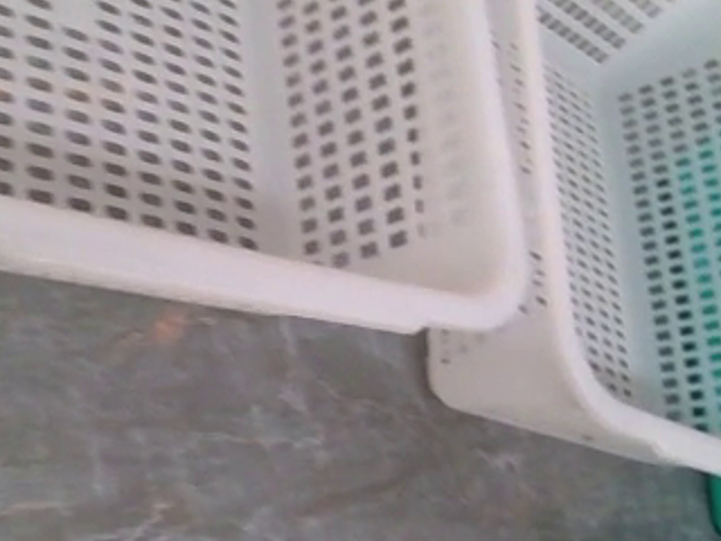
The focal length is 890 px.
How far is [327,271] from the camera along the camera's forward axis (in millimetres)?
265

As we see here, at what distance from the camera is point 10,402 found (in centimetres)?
29.0

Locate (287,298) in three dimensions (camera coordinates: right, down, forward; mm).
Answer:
(-21, 8, 251)

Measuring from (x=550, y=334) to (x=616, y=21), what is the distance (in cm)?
35.7

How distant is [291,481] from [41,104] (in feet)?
0.590

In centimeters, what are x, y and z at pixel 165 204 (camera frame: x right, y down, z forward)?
(-7.9, -2.7, 35.9)

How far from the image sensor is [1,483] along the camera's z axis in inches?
10.92

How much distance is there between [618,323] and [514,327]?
23.4cm

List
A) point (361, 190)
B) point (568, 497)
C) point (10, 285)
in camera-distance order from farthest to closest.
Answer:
point (568, 497) > point (361, 190) > point (10, 285)

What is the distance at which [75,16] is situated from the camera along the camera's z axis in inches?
14.24

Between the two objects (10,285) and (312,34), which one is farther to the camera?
(312,34)

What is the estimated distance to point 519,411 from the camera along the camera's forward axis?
407 mm

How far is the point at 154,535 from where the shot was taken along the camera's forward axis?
30.9 centimetres

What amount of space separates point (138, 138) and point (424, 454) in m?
0.196

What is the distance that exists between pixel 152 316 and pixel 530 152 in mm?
164

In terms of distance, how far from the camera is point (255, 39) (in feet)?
1.416

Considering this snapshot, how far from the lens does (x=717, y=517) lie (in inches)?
22.99

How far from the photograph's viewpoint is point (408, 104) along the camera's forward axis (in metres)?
0.377

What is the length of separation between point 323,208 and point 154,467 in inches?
5.30

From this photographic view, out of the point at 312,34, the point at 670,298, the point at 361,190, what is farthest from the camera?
the point at 670,298

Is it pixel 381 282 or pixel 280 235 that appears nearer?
pixel 381 282

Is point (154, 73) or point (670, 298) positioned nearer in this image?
point (154, 73)

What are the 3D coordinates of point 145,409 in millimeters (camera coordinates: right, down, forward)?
(-81, 52, 326)
